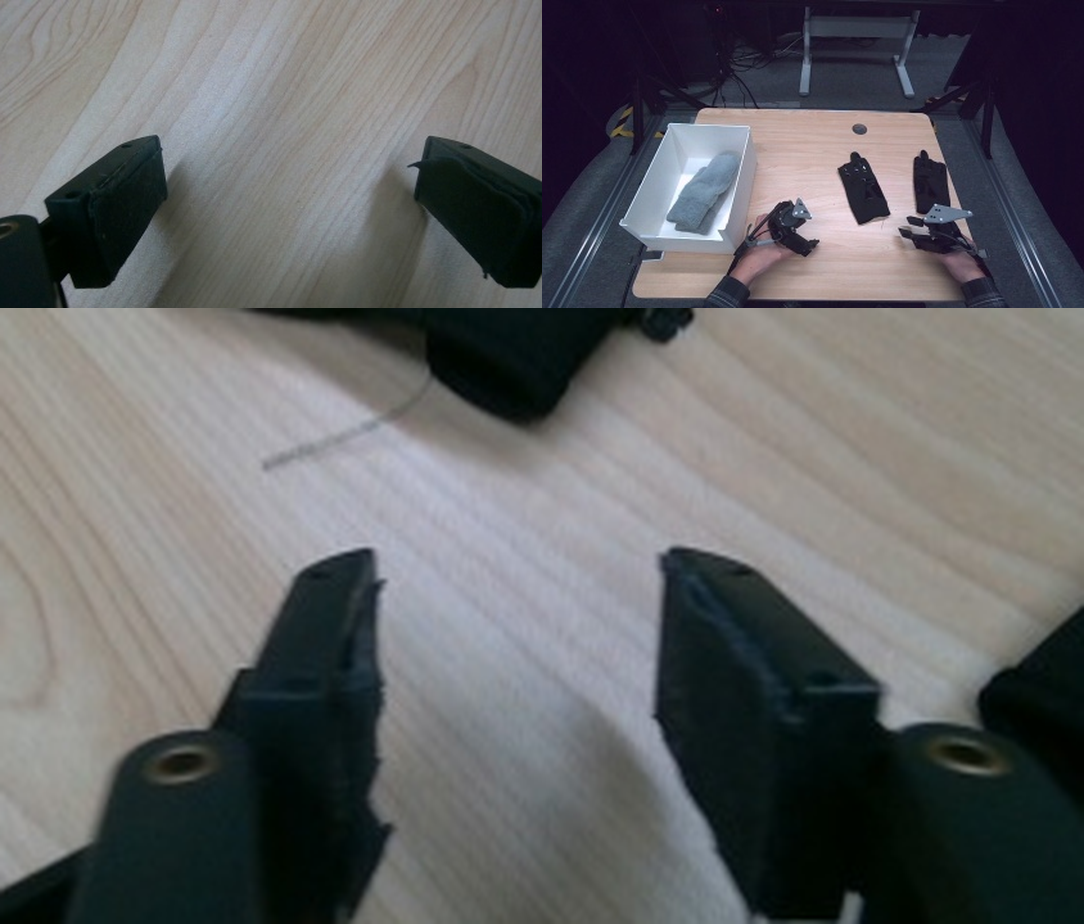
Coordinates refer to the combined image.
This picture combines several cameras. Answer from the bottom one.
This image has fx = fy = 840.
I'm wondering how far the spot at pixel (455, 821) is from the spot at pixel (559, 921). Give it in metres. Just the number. 0.018
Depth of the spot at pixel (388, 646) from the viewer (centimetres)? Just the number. 12.3
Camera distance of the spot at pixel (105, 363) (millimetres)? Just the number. 138
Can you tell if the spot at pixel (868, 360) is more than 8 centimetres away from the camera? yes
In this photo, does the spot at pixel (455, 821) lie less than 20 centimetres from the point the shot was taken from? yes
